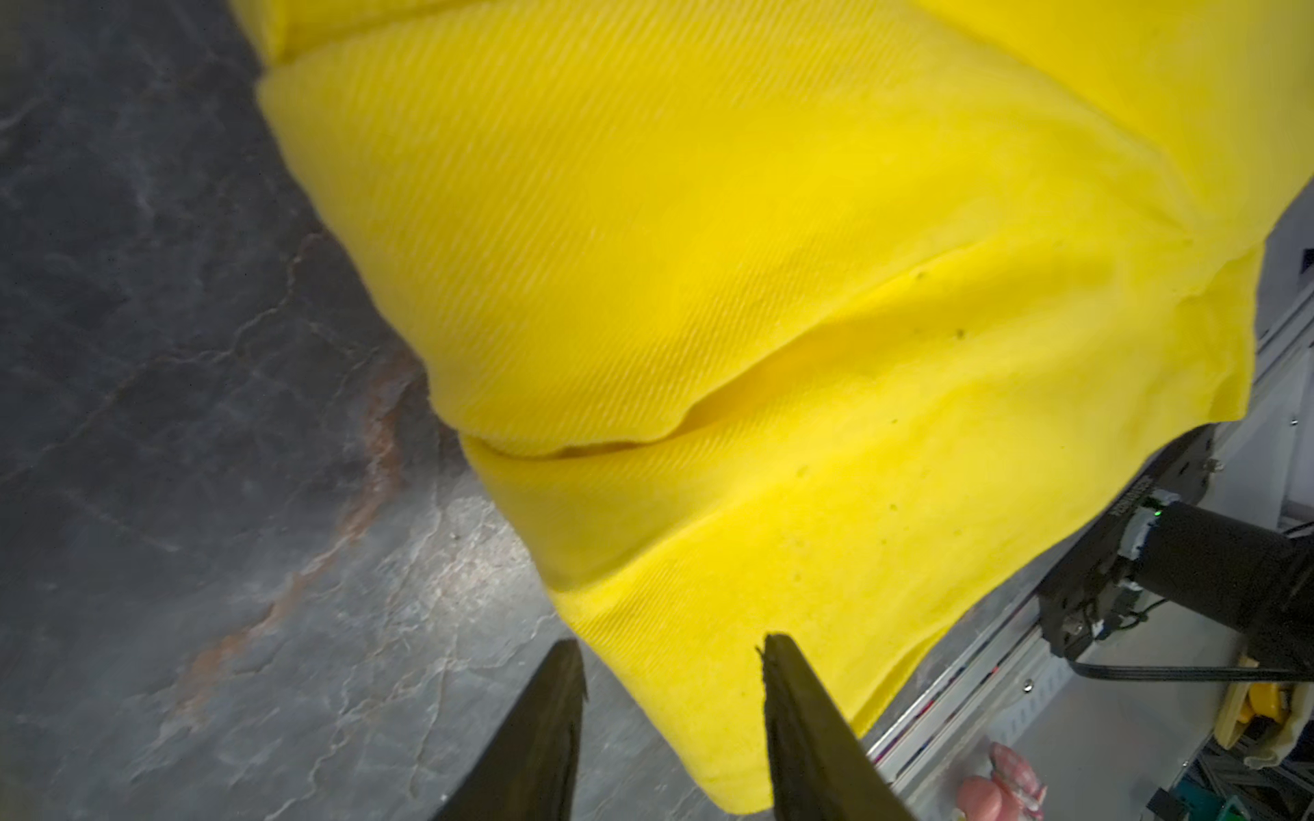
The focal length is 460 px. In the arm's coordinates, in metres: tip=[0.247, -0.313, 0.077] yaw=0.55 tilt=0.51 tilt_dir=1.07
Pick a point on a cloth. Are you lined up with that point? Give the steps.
Cloth: at (809, 280)
Where the gripper would land: (579, 530)
Gap right in the picture ≈ 0.038 m
Gap up in the picture ≈ 0.072 m
Picture right, in the arm's axes = (cos(yaw), sin(yaw)) = (cos(0.55), sin(0.55)) = (0.853, 0.523)
Picture up, in the arm's axes = (-sin(yaw), cos(yaw)) = (-0.523, 0.853)
Move = gap right · picture right + gap up · picture up = 0.038 · (0.853, 0.523) + 0.072 · (-0.523, 0.853) = (-0.005, 0.081) m
Goal = tip + move = (0.247, -0.313) + (-0.005, 0.081) = (0.242, -0.232) m
Length of the move = √((-0.005)² + 0.081²) = 0.081 m
Lined up (within 0.02 m)? 0.081 ≥ 0.02, so no
